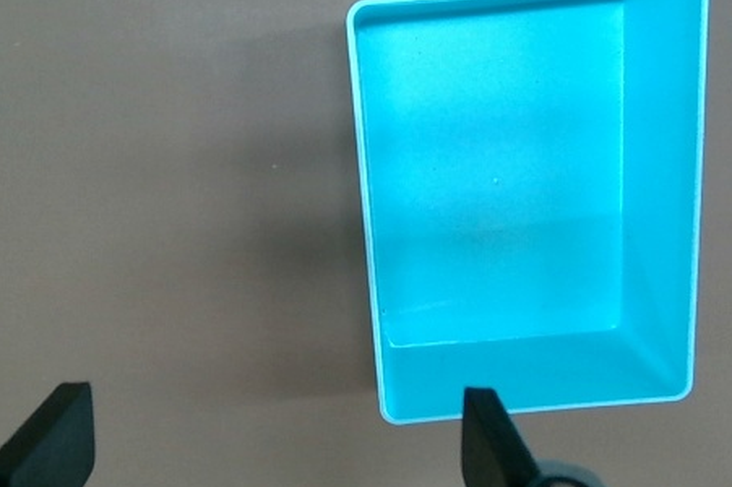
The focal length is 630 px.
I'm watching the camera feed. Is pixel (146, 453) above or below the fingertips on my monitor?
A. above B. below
B
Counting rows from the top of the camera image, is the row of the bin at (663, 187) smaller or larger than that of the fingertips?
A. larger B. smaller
B
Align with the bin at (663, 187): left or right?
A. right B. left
A
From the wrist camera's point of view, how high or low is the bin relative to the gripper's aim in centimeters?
1.3 cm up
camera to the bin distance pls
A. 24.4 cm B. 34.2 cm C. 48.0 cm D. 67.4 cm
C
